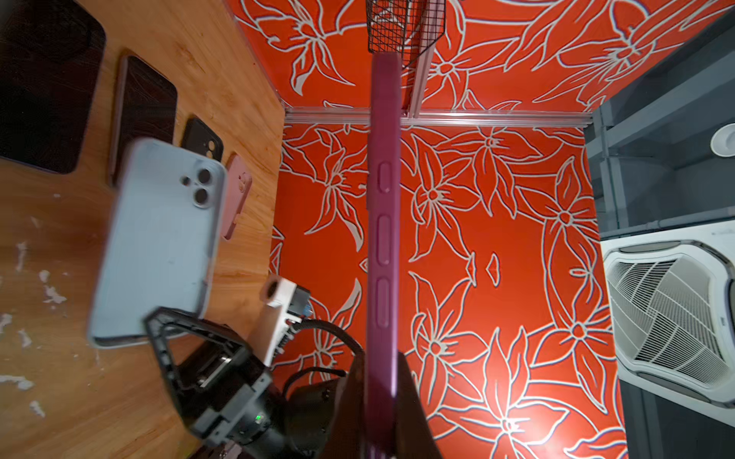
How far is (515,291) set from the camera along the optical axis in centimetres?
72.2

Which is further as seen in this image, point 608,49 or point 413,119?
point 413,119

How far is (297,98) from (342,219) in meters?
0.366

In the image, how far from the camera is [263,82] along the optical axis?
62.1 centimetres

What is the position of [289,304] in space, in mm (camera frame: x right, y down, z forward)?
(-95, 89, 293)

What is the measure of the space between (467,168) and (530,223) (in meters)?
0.236

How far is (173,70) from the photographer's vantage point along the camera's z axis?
35.8 cm

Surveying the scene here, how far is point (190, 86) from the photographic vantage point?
0.388 metres

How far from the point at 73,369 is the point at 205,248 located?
0.567 feet

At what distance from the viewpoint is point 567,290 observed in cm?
71.8

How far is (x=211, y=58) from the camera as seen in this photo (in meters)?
0.433

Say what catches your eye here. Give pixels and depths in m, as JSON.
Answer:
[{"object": "dark-screened phone", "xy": [384, 190], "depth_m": 0.068}]

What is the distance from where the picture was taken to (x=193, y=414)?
8.25 inches

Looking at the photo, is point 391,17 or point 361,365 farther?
point 391,17

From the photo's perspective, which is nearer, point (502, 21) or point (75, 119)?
point (75, 119)

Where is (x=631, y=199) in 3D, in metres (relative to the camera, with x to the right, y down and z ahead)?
(2.262, -0.169, 2.256)

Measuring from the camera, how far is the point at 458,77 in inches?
26.34

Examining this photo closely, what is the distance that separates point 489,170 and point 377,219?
819 millimetres
